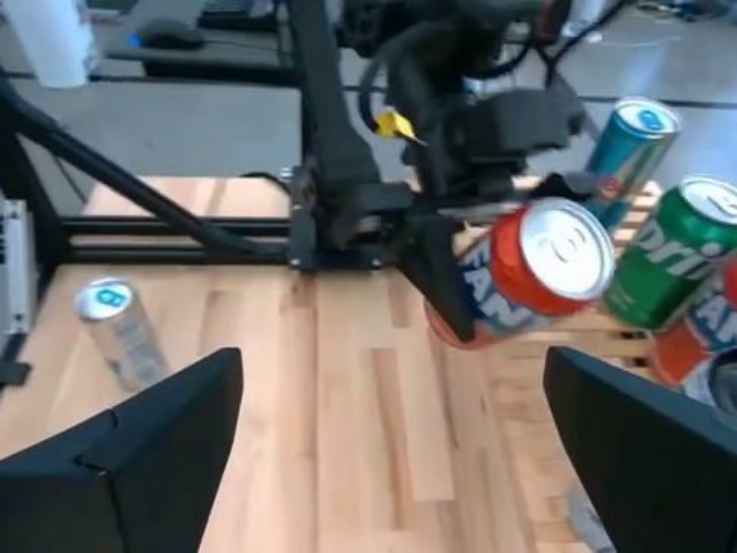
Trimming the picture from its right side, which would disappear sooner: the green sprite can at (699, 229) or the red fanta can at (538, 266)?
the green sprite can

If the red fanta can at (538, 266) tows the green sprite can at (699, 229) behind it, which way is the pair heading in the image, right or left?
left

